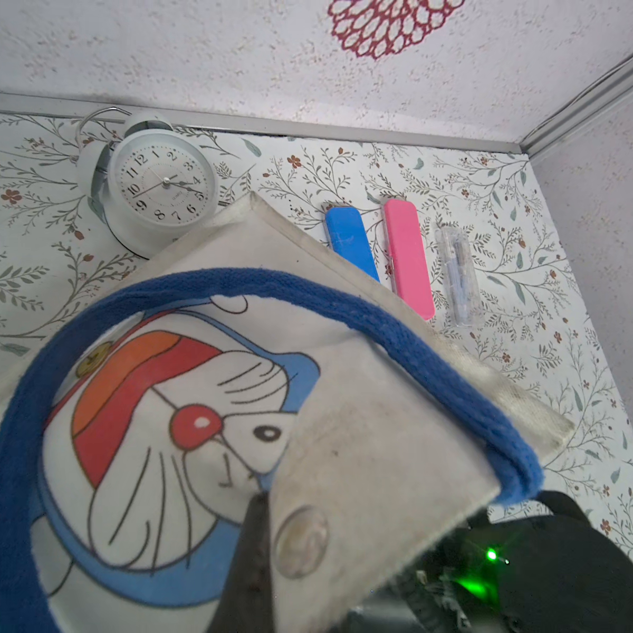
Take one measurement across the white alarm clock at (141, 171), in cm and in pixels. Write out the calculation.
Actual size ≈ 11.4 cm
Edges: (93, 208), (185, 138)
Size in pixels = √((185 − 93)² + (208 − 138)²) = 116 px
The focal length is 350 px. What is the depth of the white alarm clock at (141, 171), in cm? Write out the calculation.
Depth = focal length × actual size / size in pixels = 350 × 11.4 / 116 = 34.4 cm
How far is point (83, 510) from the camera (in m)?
0.12
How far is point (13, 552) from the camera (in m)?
0.11
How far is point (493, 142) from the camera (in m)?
0.66
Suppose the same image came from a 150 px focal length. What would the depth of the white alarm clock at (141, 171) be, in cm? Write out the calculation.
Depth = focal length × actual size / size in pixels = 150 × 11.4 / 116 = 14.7 cm
